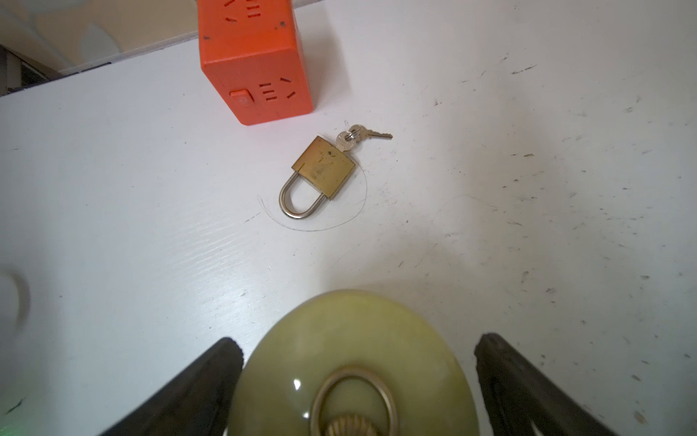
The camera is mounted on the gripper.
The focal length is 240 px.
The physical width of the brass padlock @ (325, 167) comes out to 1.4 inches.
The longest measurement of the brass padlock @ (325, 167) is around 2.2 inches.
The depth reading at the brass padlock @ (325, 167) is 6.8 inches.
